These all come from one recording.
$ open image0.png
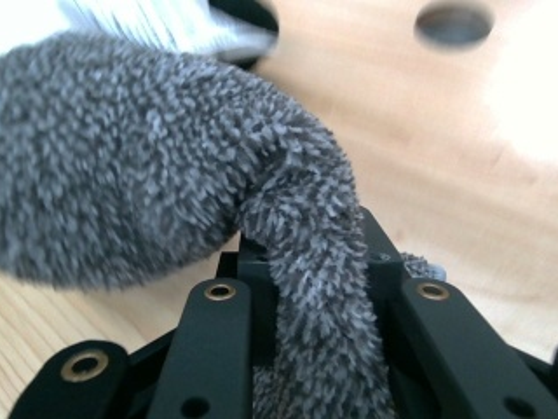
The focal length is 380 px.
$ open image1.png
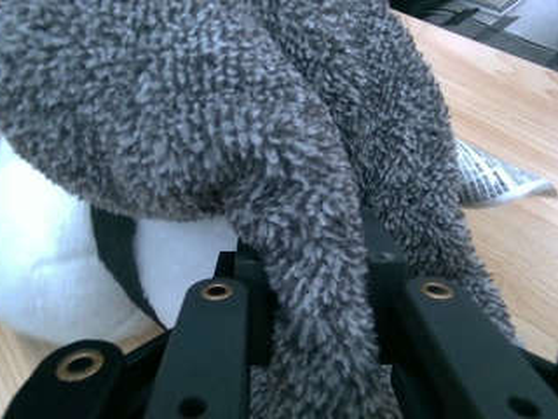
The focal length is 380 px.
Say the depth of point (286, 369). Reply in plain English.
Close to 2.9 in.

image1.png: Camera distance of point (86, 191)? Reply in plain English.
It's roughly 3.3 in from the lens.

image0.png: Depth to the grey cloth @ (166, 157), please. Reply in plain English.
Looks like 3.2 in.

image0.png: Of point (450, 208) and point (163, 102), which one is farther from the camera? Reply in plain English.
Point (450, 208), by depth.

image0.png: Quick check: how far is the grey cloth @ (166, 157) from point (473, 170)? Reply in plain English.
The distance is about 7.3 in.

